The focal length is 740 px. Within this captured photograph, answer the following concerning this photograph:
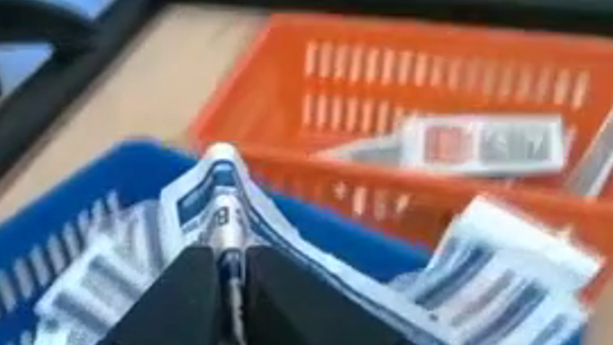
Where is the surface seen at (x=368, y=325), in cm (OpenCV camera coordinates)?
(0.6, 1.6, 8.1)

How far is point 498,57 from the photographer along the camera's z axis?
1.159 ft

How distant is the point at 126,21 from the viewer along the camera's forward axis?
46.2 centimetres

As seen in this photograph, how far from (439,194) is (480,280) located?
51mm

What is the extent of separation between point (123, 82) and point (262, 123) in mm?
123

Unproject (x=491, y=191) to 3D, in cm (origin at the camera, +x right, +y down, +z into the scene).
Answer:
(5.9, 0.6, 25.6)

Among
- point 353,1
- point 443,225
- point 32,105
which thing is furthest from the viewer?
point 353,1

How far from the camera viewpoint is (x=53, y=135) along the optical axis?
1.240ft

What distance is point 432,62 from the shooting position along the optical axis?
14.17 inches

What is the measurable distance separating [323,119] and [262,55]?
0.165ft

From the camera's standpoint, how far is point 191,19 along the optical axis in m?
0.50

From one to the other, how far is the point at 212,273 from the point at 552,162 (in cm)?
25.2

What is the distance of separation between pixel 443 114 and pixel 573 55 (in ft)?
0.20

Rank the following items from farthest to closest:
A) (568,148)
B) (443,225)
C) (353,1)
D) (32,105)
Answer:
(353,1)
(32,105)
(568,148)
(443,225)

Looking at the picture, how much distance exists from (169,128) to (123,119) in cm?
2.8

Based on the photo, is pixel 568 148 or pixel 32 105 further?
pixel 32 105

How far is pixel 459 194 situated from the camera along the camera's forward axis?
257 millimetres

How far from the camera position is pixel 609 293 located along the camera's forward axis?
0.30 m

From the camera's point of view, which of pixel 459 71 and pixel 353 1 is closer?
pixel 459 71

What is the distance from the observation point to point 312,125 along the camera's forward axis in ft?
1.23

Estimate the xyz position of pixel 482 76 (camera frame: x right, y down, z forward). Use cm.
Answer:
(7.9, -4.5, 35.8)

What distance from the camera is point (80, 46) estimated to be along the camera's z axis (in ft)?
1.40
